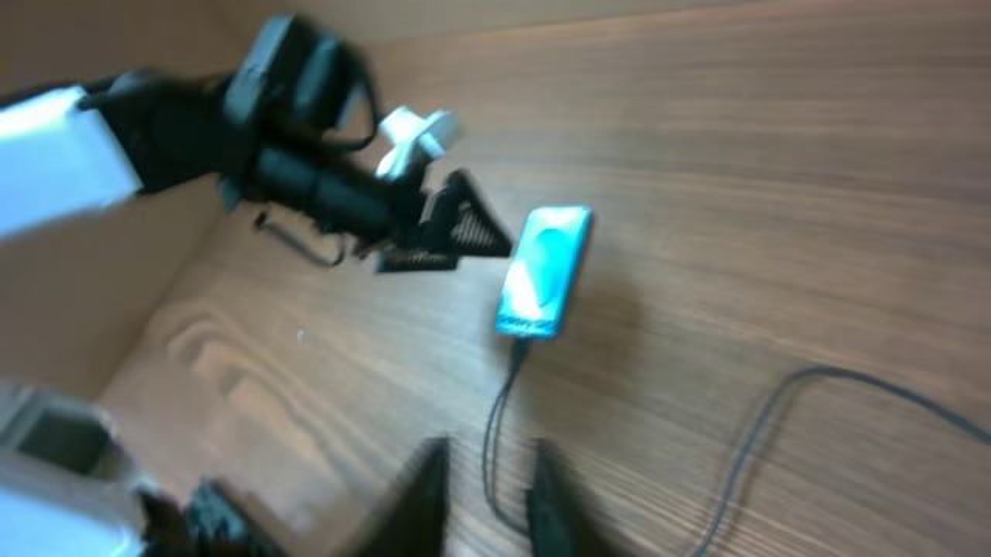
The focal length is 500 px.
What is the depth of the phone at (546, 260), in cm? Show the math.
Physical size ~ 14.6 cm
Edges: (523, 336), (563, 205)
Size in the image = sqrt((563 - 523)**2 + (336 - 205)**2) = 137 px
Depth = focal length * physical size / size in the image = 500 * 14.6 / 137 = 53.3 cm
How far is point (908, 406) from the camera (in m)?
0.328
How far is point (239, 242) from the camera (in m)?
0.833
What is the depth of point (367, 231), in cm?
37.3
